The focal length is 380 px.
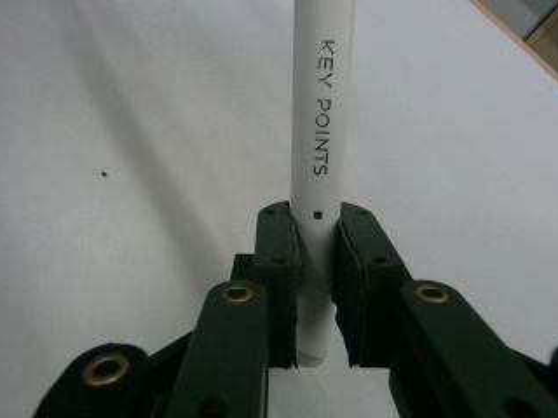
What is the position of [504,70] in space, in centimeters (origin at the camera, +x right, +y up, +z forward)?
(19.1, 11.7, 31.8)

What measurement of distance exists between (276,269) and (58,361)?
77mm

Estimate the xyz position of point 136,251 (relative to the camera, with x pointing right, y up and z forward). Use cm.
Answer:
(-4.8, -1.4, 12.9)

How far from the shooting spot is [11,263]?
0.114 meters

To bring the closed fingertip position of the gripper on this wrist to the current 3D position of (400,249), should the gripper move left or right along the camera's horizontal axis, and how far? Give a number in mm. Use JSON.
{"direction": "right", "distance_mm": 44}

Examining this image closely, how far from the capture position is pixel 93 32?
0.182 meters

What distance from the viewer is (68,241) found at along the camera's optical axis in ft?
0.404

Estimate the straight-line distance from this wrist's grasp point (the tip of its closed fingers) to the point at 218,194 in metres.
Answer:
0.054

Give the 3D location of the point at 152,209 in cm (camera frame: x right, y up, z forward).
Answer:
(-4.6, 0.0, 13.9)

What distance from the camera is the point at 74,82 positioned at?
0.527 feet

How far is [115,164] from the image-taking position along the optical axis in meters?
0.145

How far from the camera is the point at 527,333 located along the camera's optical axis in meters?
0.164

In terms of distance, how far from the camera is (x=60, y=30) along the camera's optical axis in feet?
0.575

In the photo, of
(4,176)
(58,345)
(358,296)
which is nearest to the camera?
(358,296)

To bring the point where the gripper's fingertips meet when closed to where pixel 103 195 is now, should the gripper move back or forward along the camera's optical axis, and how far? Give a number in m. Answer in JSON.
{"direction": "forward", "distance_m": 0.024}

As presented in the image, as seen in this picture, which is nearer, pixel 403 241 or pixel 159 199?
pixel 159 199

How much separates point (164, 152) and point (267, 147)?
0.047 m

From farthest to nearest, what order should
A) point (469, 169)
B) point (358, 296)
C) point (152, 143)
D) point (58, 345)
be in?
point (469, 169) → point (152, 143) → point (58, 345) → point (358, 296)

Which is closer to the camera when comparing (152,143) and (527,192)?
(152,143)

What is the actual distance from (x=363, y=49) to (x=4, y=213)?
230 millimetres

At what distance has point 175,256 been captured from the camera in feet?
0.433

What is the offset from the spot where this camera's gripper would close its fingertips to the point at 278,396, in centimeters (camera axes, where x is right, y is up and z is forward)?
(-0.9, -5.2, 0.5)

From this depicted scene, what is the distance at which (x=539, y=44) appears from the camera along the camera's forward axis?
1.170m

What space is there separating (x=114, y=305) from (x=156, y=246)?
0.024 m

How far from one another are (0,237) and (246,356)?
0.105m

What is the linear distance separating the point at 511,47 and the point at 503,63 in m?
0.045
